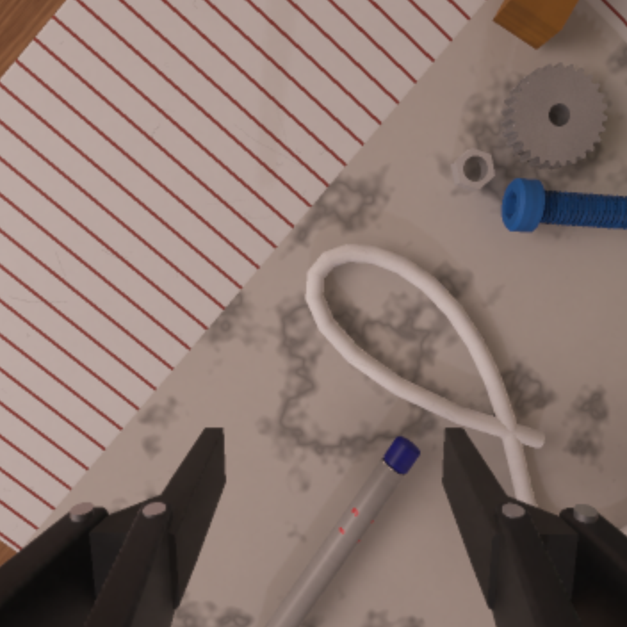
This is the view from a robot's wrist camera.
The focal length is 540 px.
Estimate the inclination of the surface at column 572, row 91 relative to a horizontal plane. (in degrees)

~0°

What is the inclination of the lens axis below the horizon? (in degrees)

~83°

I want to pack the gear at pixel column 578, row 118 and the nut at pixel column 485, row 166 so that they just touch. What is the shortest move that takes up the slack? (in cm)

~0.9 centimeters

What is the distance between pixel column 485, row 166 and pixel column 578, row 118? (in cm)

~3.5 centimeters

